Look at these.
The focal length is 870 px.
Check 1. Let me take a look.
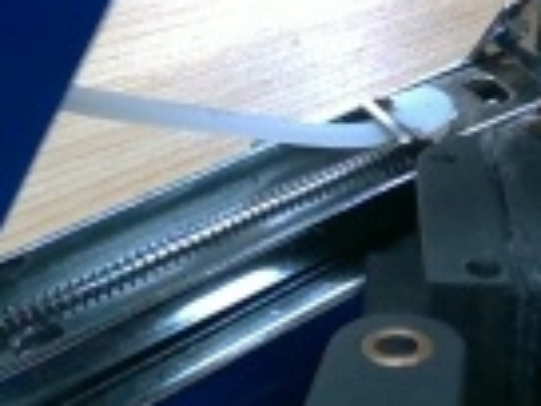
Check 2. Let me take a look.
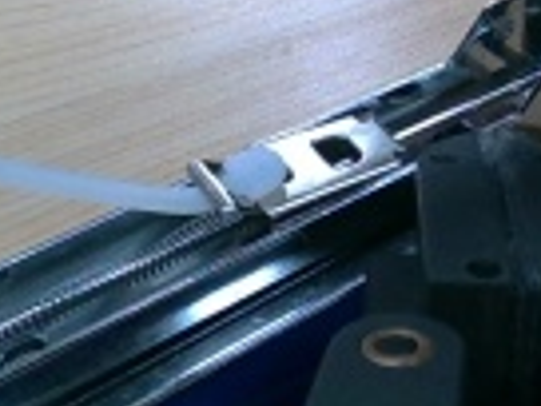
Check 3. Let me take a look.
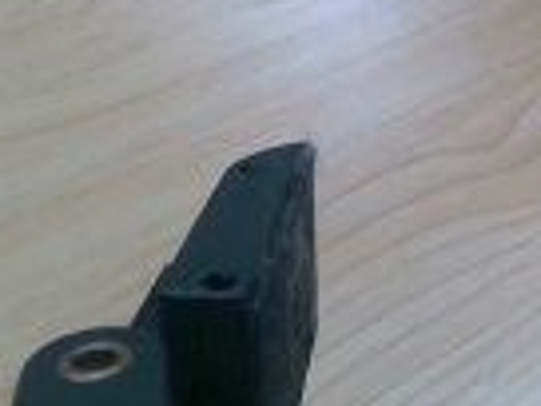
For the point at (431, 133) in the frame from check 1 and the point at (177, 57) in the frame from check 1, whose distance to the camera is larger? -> the point at (177, 57) in the frame from check 1
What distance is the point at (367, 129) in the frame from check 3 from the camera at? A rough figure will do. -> ~0.28 m
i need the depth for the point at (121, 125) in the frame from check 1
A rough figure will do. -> ~0.16 m
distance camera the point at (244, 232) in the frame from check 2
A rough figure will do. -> ~0.09 m
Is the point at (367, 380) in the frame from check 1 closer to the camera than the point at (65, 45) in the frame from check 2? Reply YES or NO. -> YES
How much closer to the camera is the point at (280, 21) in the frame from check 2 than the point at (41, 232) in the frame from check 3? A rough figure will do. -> 0.07 m
